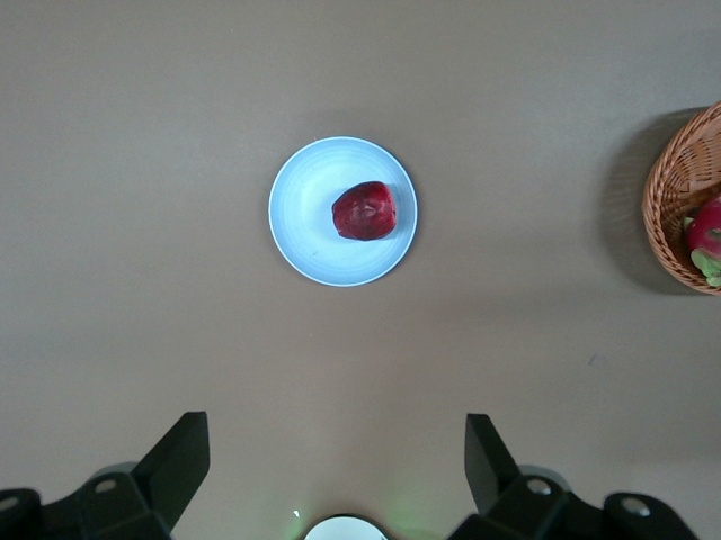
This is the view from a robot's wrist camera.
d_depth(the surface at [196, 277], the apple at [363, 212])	0.10 m.
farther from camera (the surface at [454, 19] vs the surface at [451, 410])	The surface at [451, 410].
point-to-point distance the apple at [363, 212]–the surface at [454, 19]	0.27 m.
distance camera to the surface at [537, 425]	0.66 m.
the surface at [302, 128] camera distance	0.59 m.
